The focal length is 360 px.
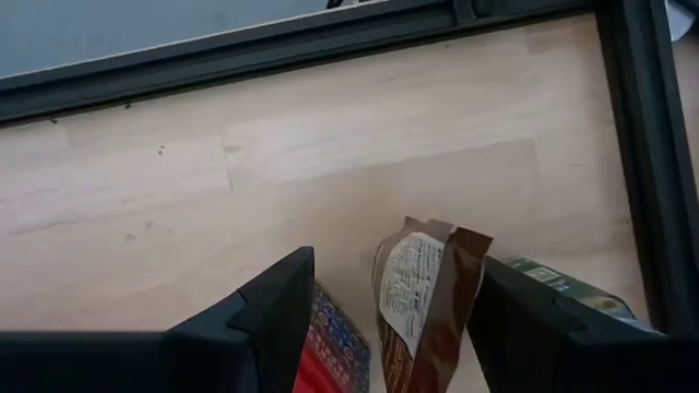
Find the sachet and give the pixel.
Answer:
(426, 295)

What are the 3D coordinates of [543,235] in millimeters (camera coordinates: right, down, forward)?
(110, 21, 200)

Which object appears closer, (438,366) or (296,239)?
(438,366)

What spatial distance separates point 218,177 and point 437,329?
161 mm

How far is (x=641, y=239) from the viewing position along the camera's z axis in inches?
7.69

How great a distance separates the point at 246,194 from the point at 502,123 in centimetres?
15.3

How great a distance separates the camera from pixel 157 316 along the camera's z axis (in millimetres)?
211

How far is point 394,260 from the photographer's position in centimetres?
13.9

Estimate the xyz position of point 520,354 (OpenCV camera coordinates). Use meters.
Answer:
(0.035, 0.032, 0.071)

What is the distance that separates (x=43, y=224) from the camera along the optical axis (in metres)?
0.213

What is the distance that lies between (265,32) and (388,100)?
76 mm

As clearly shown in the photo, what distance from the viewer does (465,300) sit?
3.44 inches

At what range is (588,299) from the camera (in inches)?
4.97

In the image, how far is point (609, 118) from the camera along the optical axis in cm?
19.7

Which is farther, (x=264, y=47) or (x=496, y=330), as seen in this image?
(x=264, y=47)

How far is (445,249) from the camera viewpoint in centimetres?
9.4

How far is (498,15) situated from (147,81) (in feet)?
0.637

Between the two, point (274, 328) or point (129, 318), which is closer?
point (274, 328)
